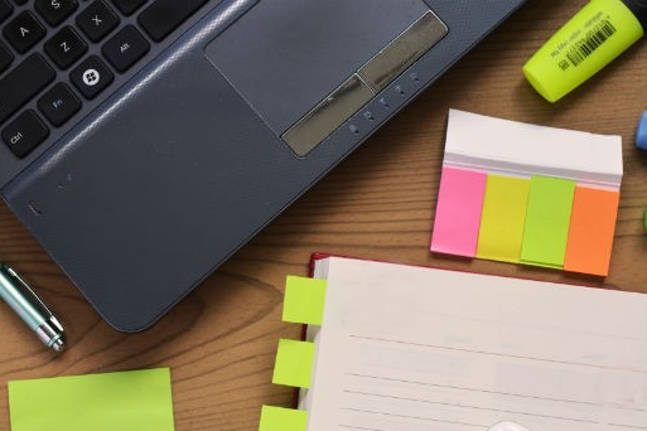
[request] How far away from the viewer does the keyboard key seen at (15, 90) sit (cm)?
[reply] It's roughly 58.4 centimeters from the lens.
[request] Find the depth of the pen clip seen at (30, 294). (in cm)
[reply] That's 62.6 centimeters.
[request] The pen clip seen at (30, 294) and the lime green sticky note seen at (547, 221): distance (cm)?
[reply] Straight line: 25.4 centimeters.
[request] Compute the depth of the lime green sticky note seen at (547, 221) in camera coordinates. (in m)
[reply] It's roughly 0.629 meters from the lens.
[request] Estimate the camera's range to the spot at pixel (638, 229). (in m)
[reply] It's about 0.635 meters away.
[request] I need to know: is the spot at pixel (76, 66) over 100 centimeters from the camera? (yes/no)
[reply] No
